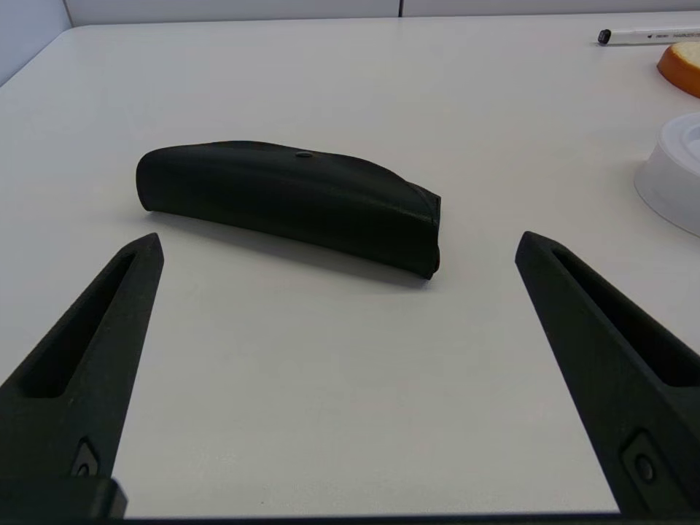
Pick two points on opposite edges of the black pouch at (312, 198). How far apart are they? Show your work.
Actual size ≈ 17.4 cm
Opposite edges: (142, 157), (439, 230)
Size in pixels = sqrt((439 - 142)^2 + (230 - 157)^2) = 306 px
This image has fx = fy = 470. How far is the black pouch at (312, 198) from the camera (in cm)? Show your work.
Distance from the camera = focal length * actual size / size in pixels = 470 * 17.4 / 306 = 26.7 cm
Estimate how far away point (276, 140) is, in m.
0.369
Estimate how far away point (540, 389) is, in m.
0.201
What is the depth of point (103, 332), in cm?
8.4
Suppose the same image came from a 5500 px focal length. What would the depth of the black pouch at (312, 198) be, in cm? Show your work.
Distance from the camera = focal length * actual size / size in pixels = 5500 * 17.4 / 306 = 312.7 cm
